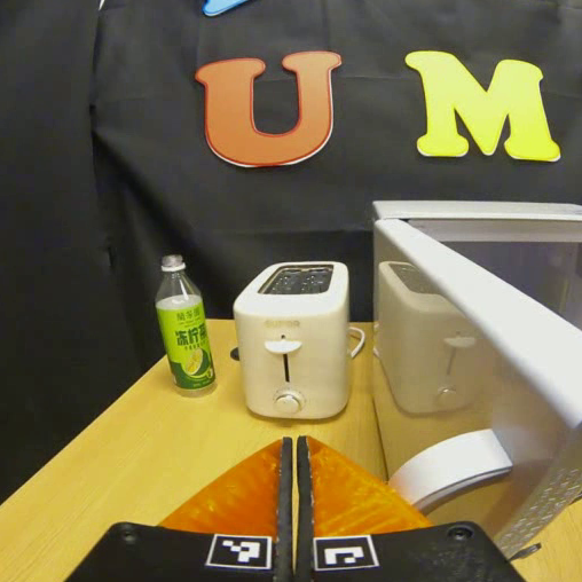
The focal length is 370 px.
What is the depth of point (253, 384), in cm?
39.8
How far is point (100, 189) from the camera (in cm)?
67.4
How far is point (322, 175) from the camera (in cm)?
71.7
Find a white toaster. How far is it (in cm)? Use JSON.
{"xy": [291, 307], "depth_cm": 37.1}
